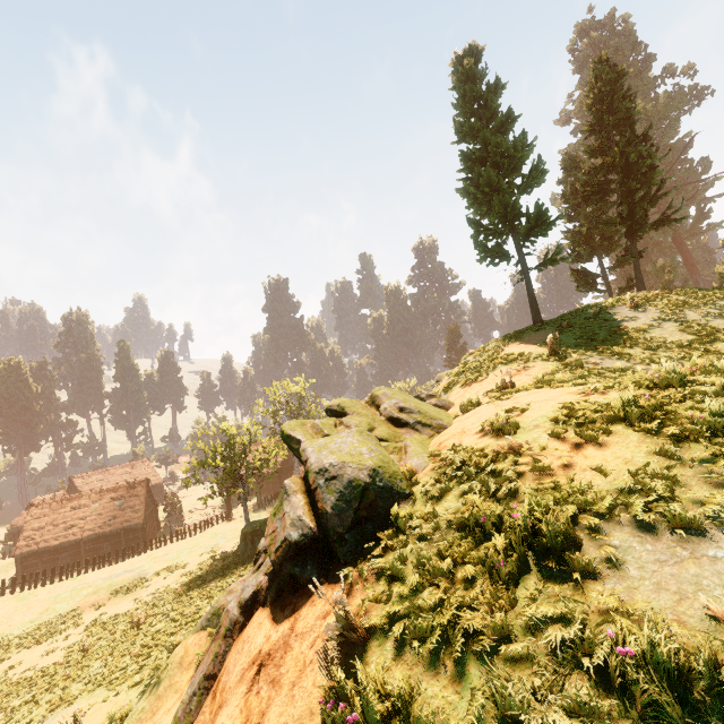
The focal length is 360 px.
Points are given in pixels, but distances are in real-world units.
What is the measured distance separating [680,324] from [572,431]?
13.3 m

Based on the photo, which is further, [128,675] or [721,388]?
[128,675]

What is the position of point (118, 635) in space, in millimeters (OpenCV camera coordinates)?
(-13469, 15094, 20000)

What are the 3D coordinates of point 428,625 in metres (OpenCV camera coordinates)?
(0.68, 2.71, 3.73)

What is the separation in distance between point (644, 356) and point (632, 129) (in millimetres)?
17756

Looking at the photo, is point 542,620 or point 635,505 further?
point 635,505

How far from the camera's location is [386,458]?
630 centimetres

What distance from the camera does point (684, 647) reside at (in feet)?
8.95

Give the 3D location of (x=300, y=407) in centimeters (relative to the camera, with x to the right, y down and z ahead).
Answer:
(-872, 648, 5122)

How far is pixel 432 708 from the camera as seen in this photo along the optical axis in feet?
10.4

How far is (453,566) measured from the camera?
4.28m

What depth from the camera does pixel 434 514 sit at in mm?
5191

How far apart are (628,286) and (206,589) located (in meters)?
37.4

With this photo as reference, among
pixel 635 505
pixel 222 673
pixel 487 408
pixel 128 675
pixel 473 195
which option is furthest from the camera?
pixel 473 195

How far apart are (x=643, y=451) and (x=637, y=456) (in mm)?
125

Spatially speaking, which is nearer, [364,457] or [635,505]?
[635,505]

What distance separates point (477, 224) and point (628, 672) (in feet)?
66.5

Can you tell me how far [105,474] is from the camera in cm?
6259

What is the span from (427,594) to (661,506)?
8.64ft

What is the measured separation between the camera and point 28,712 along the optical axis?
565 inches

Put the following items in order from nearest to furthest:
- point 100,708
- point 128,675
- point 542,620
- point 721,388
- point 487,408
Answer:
point 542,620, point 721,388, point 487,408, point 100,708, point 128,675

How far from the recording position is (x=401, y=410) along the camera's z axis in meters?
9.74

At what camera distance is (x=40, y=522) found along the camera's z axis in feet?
139
